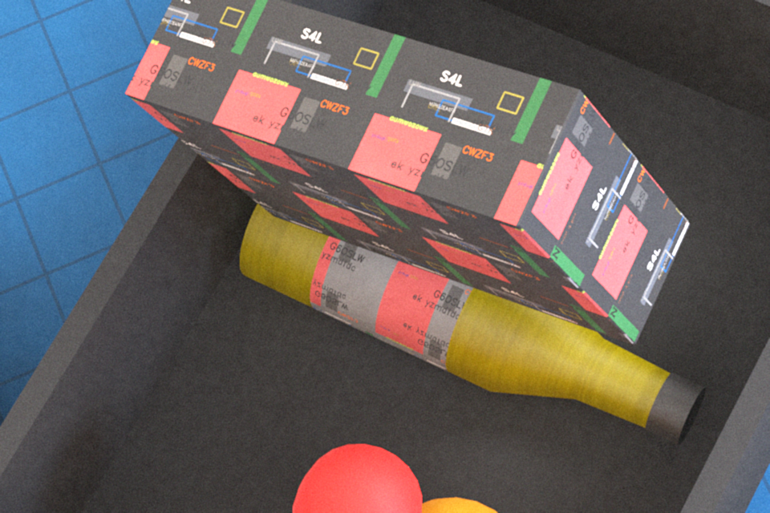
- front-most of the box at (417, 155), the bottle at (466, 327): box
- the spot at pixel (105, 479) z-depth (millimetres): 1196
- nearer of the spot at pixel (470, 159) and the spot at pixel (755, 243): spot at pixel (470, 159)
- straight-line distance the bottle at (466, 327) to the box at (417, 155) (millimetres): 184
- the spot at pixel (200, 214) z distance from camera (millimetres): 1167
